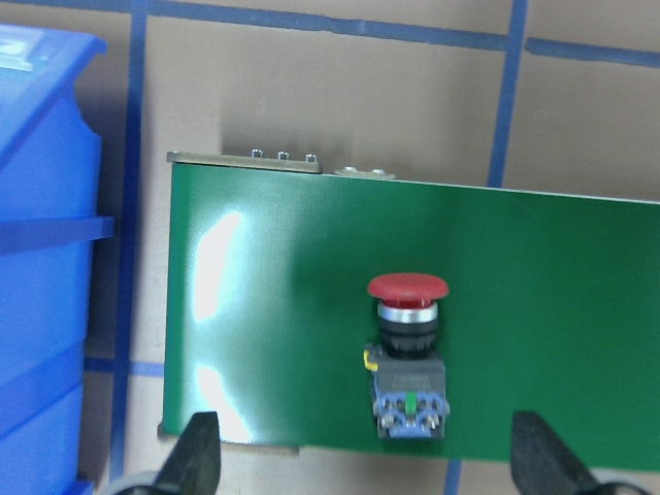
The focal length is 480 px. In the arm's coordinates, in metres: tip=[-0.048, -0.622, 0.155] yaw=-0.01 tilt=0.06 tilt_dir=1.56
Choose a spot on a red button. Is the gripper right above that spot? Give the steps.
Red button: pixel (410, 291)
Spot straight below the gripper: (357, 347)
Offset right in the image ≈ 0.027 m
Offset up in the image ≈ 0.031 m
Image right, in the arm's axes = (cos(yaw), sin(yaw)) = (cos(-0.01), sin(-0.01)) = (1.000, -0.010)
Image up, in the arm's axes = (-sin(yaw), cos(yaw)) = (0.010, 1.000)
Move = offset right × image right + offset up × image up = 0.027 × (1.000, -0.010) + 0.031 × (0.010, 1.000) = (0.027, 0.031) m
Goal = tip + move = (-0.048, -0.622) + (0.027, 0.031) = (-0.021, -0.591) m
Length of the move = √(0.027² + 0.031²) = 0.041 m
Lined up (within 0.02 m)? 0.041 ≥ 0.02, so no
